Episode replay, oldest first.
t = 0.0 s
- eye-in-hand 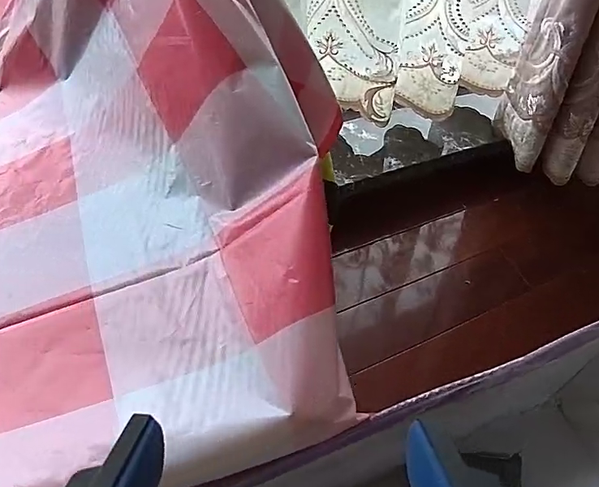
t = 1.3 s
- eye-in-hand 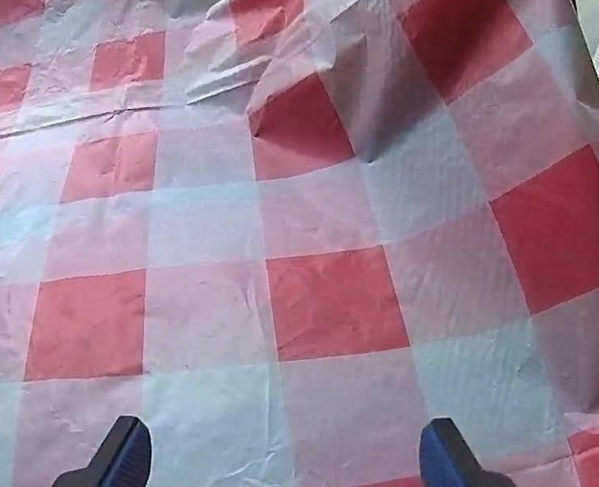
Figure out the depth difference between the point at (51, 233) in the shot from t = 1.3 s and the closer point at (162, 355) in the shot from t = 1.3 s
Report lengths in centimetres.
4.5 cm.
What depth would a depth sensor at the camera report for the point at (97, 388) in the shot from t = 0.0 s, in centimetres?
16.8 cm.
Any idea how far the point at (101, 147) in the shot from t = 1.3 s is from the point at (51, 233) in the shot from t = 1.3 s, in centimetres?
7.1 cm.
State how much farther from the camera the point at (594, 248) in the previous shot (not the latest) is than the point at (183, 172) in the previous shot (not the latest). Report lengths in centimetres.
86.5 cm.
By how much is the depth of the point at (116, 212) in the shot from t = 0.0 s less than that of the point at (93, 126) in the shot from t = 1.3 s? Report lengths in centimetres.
8.1 cm.
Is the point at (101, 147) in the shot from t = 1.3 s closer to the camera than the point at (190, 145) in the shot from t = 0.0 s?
No.
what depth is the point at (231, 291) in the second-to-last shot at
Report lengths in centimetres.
19.1 cm.
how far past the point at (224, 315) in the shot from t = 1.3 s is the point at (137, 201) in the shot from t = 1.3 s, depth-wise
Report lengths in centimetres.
4.5 cm.
